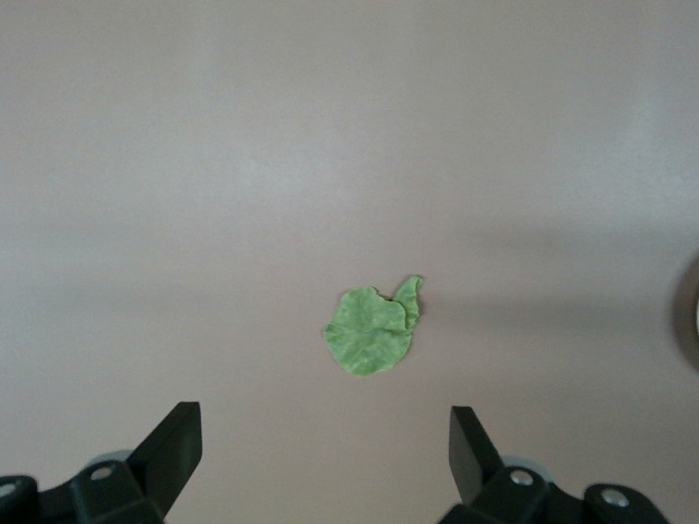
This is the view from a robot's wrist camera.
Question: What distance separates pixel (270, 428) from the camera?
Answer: 585 millimetres

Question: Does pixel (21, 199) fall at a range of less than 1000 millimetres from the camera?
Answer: yep

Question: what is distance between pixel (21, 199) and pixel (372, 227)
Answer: 488 millimetres

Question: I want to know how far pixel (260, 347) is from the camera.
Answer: 568 millimetres

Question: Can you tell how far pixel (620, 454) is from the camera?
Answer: 527 millimetres

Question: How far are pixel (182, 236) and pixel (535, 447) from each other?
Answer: 534 millimetres

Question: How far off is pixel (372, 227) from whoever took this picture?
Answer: 524 millimetres

